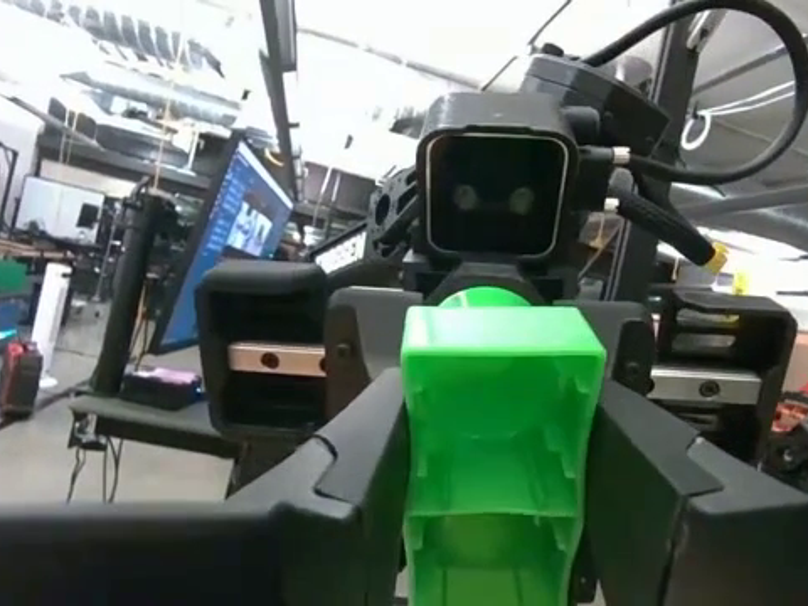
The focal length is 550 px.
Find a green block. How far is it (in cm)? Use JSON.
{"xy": [502, 362], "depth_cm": 8.1}
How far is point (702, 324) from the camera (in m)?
0.175
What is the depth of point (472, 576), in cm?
9.6
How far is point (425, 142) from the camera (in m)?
0.168
